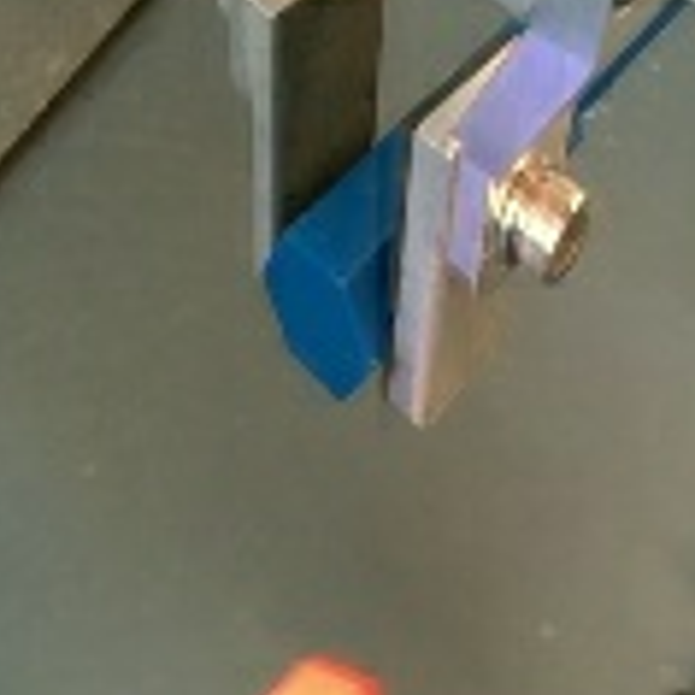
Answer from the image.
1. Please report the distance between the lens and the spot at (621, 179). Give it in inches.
That's 13.2 in.
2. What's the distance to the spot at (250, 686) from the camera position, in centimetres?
Around 26.2 cm.
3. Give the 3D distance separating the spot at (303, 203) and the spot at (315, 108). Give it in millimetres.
I get 12 mm.
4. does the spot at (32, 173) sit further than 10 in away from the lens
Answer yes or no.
Yes.
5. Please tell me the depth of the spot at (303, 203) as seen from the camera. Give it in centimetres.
That's 15.5 cm.
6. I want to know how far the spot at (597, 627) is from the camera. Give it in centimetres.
The spot at (597, 627) sits about 26.7 cm away.
